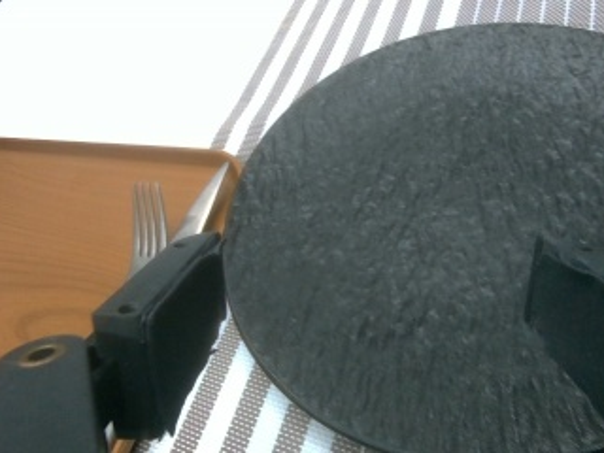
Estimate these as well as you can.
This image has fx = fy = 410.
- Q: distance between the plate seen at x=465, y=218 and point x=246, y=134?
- 15.2 centimeters.
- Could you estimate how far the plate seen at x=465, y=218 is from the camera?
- 16.9 centimeters.
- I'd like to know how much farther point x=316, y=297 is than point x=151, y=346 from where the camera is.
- 10.3 centimeters.
